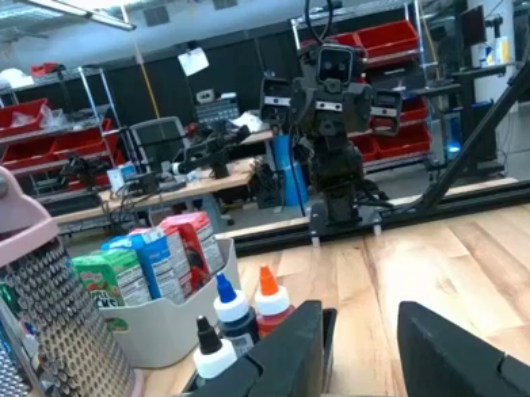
Operator: How far away from the fingertips is the blue-capped bottle at pixel (239, 324)?
(A) 28 cm
(B) 50 cm
(C) 164 cm
(D) 91 cm
Robot: A
Operator: What is the depth gap between the gripper fingertips and the orange-capped bottle at pixel (274, 306), along the approach direction only?
(A) 3 cm
(B) 6 cm
(C) 23 cm
(D) 11 cm
Robot: C
Operator: Left of the end effector or right of it, where's the orange-capped bottle at pixel (274, 306)?
(A) left
(B) right
Robot: A
